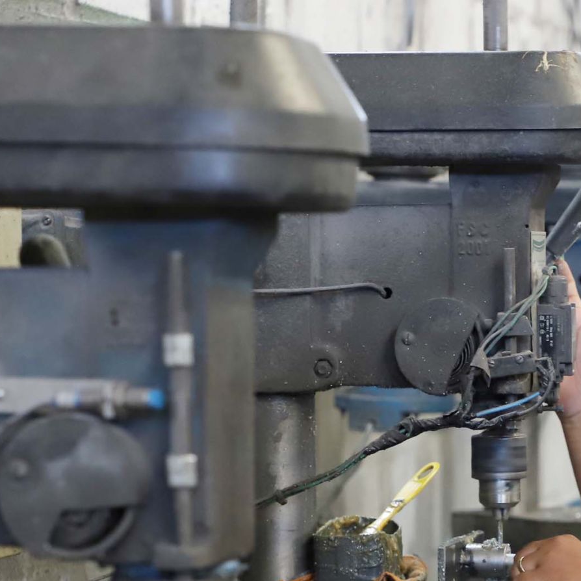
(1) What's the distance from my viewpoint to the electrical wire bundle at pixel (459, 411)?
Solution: Roughly 2.50 m
